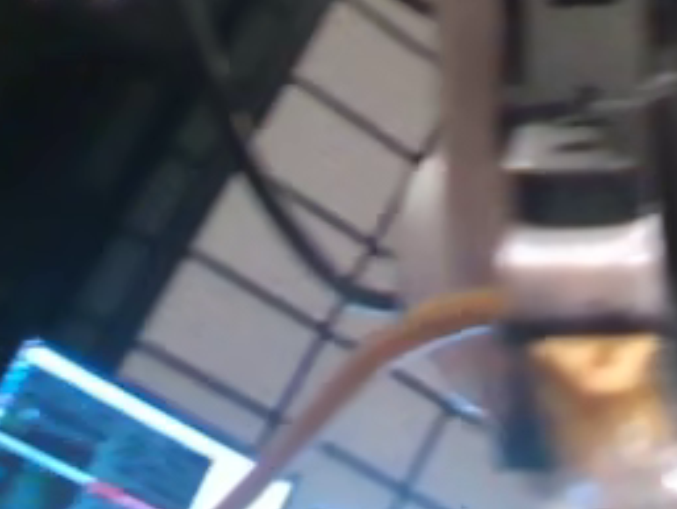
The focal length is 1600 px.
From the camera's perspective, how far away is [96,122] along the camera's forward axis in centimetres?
314.5

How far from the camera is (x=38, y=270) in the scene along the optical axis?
309.1 cm

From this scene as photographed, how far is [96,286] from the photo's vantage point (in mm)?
3072

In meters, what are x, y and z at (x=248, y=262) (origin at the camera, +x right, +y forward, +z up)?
(-0.164, 2.985, -0.014)

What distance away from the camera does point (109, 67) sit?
3162 millimetres

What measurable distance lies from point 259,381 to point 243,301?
0.479ft

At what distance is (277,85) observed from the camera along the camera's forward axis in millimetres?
3249

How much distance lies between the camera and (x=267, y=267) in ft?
9.817

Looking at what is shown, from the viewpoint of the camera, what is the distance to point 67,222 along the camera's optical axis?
3107 mm

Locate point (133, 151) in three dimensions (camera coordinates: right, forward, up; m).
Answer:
(-0.400, 3.170, 0.201)

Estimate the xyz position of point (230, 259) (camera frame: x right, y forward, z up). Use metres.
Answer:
(-0.197, 2.976, -0.009)

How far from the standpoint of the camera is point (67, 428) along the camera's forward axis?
7.613 feet

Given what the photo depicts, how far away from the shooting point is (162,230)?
310.7 centimetres
